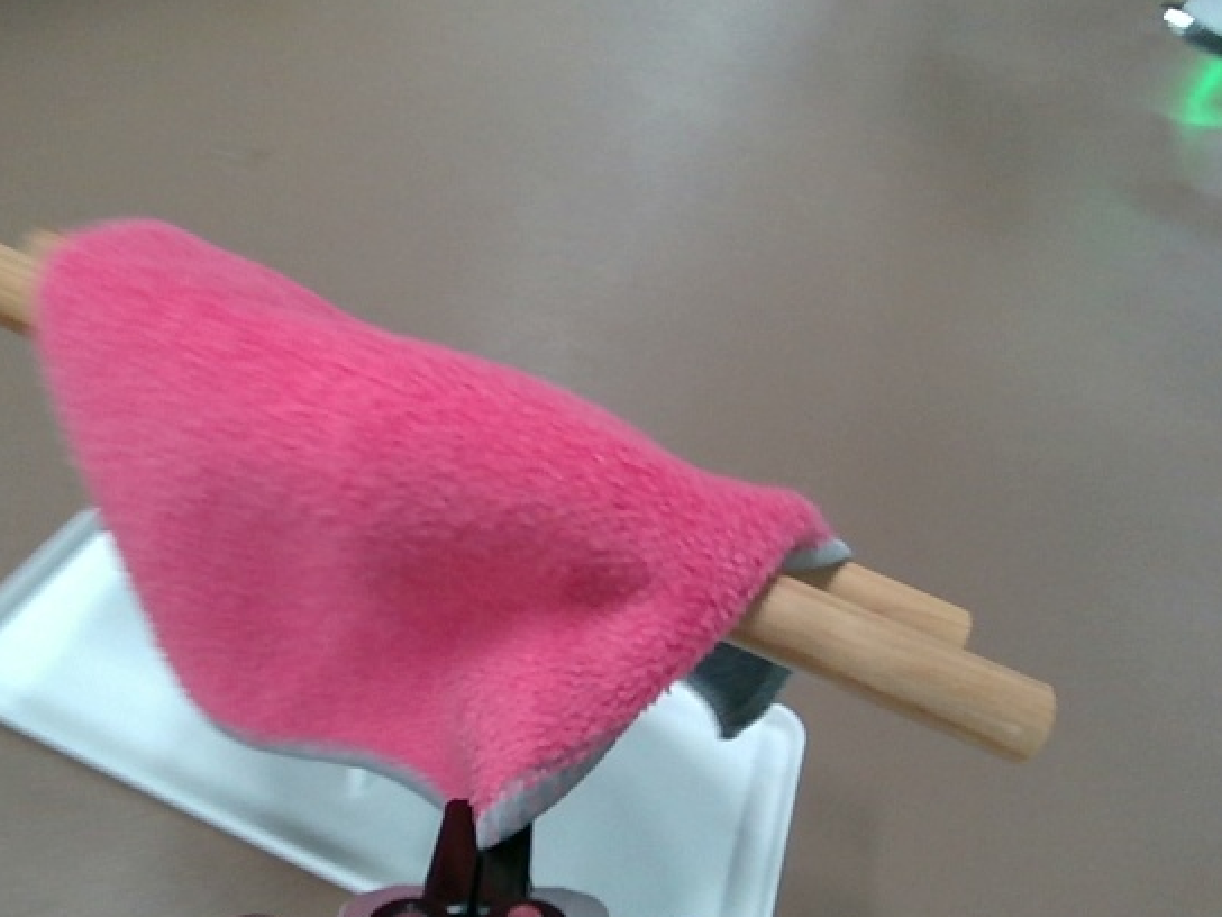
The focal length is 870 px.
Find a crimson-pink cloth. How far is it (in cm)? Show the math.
Position in the image: (412, 563)
Edge pixels: (58, 414), (670, 680)
Apparent size = √((670 - 58)² + (680 - 414)²) = 667 px
True size ≈ 11.1 cm
Depth = focal length × true size / apparent size = 870 × 11.1 / 667 = 14.5 cm
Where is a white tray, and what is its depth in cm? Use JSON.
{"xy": [677, 828], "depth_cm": 25.3}
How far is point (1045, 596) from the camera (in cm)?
35.3
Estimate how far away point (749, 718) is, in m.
0.224
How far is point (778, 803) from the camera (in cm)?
26.2
